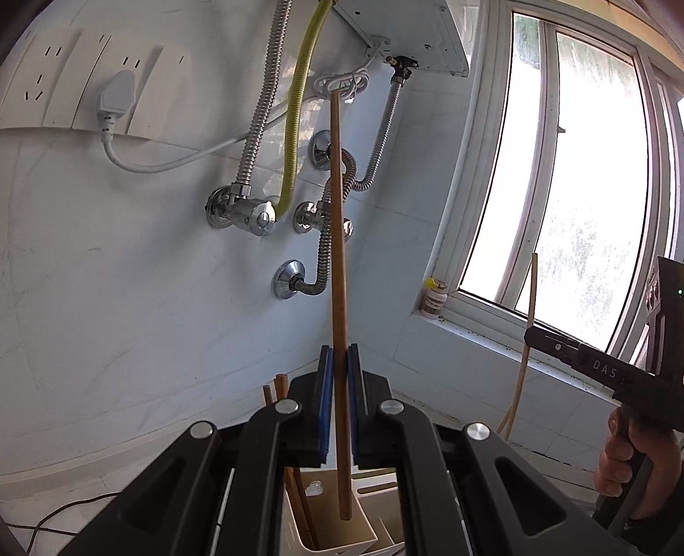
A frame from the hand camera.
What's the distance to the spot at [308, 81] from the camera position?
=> 28.4 centimetres
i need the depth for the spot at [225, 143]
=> 23.4 centimetres
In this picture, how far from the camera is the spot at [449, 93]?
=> 46.6 centimetres
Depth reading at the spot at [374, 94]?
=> 41.3 centimetres
